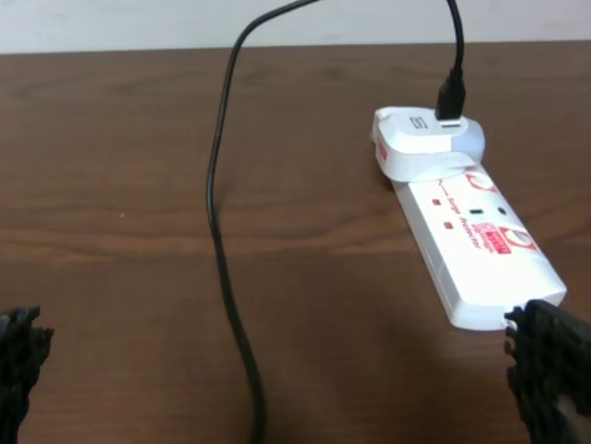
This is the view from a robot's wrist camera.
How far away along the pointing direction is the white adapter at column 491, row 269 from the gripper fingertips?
Roughly 14.4 centimeters.

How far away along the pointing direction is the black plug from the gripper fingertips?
Roughly 24.1 centimeters.

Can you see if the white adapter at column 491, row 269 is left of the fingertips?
No.

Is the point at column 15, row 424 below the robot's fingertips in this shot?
Yes.

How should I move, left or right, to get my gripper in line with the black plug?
Right.

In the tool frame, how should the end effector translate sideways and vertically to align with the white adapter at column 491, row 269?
12.2 centimeters right / 8.2 centimeters down.

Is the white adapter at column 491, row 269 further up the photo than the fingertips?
Yes.

